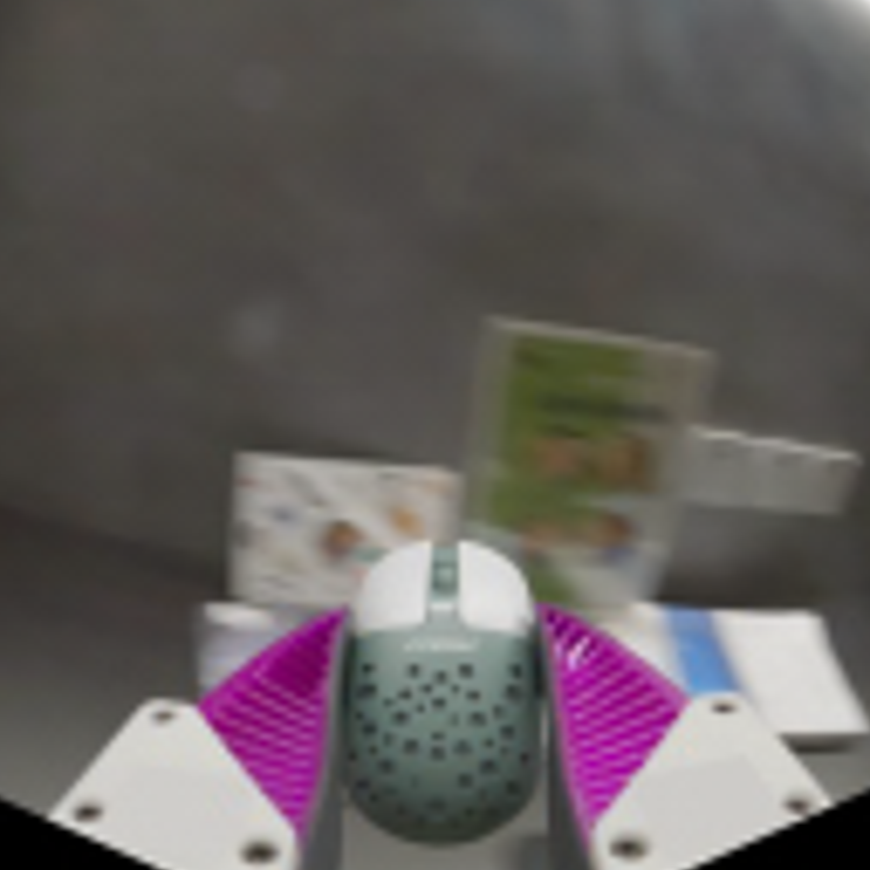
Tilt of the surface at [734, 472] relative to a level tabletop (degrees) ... 89°
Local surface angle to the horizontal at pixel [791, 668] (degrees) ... 4°
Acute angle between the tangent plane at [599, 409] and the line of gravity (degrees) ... 1°
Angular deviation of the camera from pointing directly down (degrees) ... 73°
